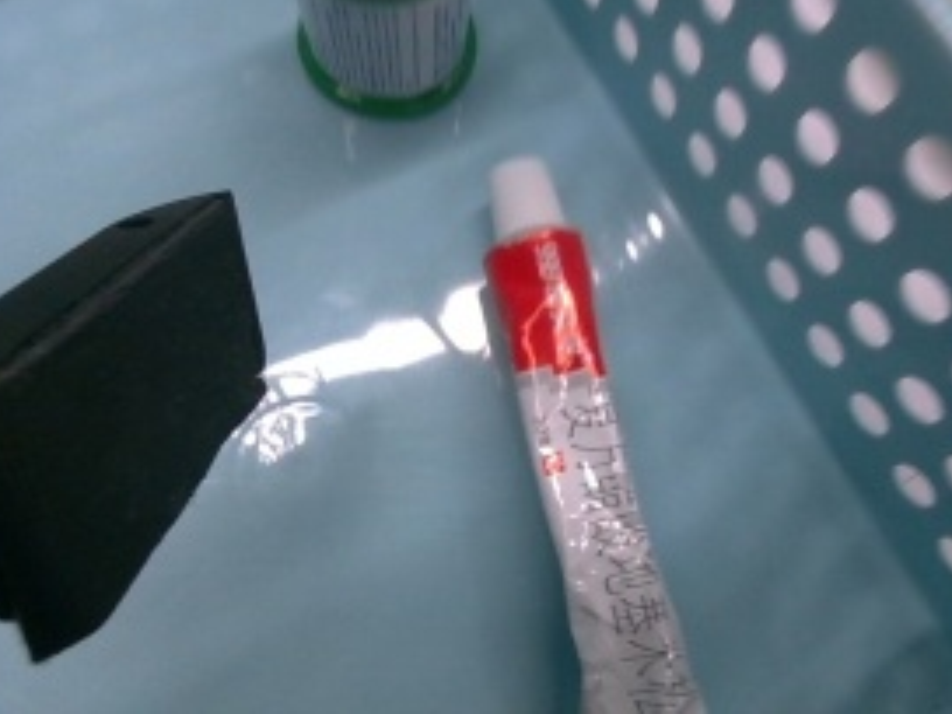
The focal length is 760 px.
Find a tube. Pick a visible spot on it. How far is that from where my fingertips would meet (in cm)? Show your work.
Where the fingertips would meet: at (610, 261), depth ≈ 10.8 cm
Tube: at (579, 453), depth ≈ 13.2 cm
Forward = object depth - fingertip depth = 13.2 - 10.8 = 2.4 cm
Right of the fingertips ≈ -0.4 cm
Down from the fingertips ≈ 3.2 cm
Total distance = sqrt(forward^2 + right^2 + down^2) = sqrt(2.4^2 + (-0.4)^2 + 3.2^2) = 4.0 cm
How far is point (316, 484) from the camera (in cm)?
14.4
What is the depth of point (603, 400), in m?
0.135
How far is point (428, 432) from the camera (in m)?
0.150
